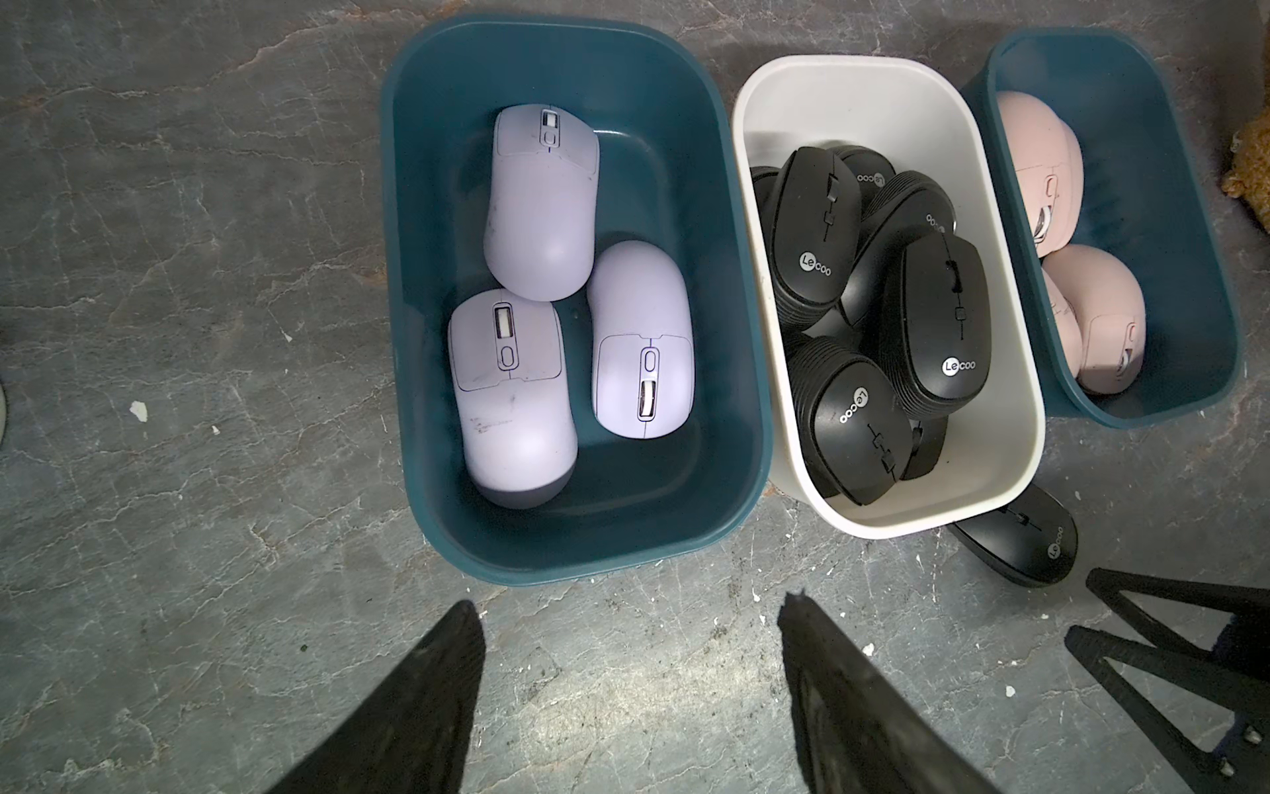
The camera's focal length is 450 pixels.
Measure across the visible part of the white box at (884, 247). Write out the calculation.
Actual size ≈ 25.0 cm
Opposite edges: (864, 56), (916, 531)
Apparent size = √((916 − 864)² + (531 − 56)²) = 478 px
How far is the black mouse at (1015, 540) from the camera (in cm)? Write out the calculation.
Actual size ≈ 6.3 cm
Opposite edges: (991, 567), (1055, 500)
Apparent size = √((1055 − 991)² + (567 − 500)²) = 93 px
Distance = focal length × actual size ÷ apparent size = 450 × 6.3 ÷ 93 = 30.5 cm
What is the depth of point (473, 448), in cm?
22.0
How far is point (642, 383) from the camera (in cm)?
23.8
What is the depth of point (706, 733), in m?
0.255
